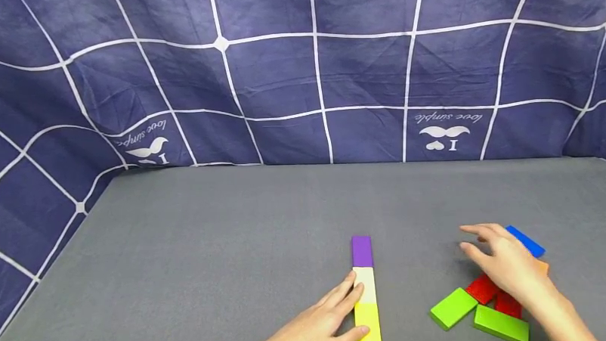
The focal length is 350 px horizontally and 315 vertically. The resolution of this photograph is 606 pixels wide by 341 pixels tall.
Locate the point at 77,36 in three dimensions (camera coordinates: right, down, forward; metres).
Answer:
(-0.341, -0.225, 0.523)

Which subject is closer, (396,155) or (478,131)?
(478,131)

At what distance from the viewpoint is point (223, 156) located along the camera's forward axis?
0.76 m

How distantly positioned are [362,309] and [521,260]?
20.3cm

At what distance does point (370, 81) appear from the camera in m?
0.61

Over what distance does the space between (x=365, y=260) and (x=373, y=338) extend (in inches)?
4.74

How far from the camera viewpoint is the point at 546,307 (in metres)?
0.36

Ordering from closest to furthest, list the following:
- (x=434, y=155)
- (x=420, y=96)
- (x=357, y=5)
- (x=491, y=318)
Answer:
1. (x=491, y=318)
2. (x=357, y=5)
3. (x=420, y=96)
4. (x=434, y=155)

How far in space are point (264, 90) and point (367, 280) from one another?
379mm

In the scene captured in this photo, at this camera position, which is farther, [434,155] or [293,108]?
[434,155]

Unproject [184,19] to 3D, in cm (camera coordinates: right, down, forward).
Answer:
(-17.0, -24.1, 49.7)

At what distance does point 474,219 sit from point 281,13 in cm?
48.5

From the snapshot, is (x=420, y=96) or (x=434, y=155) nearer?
(x=420, y=96)

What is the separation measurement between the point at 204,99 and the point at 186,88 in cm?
3.8

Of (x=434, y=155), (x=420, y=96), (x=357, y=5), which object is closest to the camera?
(x=357, y=5)

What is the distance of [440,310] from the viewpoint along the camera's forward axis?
1.498 feet

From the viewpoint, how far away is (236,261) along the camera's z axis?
21.63 inches

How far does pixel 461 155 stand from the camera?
70.8 centimetres

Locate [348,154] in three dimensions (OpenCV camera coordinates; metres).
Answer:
(0.095, -0.038, 0.719)

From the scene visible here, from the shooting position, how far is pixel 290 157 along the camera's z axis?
716mm

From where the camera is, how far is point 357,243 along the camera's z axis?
0.54m

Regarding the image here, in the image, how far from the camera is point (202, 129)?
70.2cm

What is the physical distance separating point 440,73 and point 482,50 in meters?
0.07
